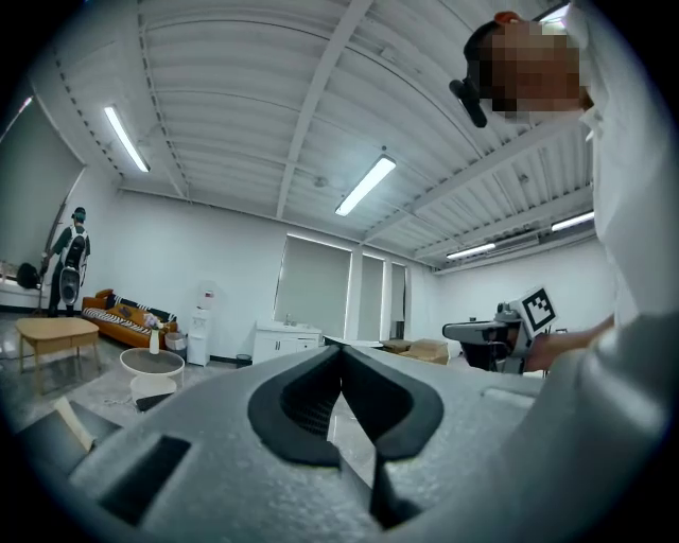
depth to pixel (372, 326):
3.7 m.
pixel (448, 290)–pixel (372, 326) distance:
2.9 m.
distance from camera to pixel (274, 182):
2.2 m.
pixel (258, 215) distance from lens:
3.0 m.
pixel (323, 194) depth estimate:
2.5 m.
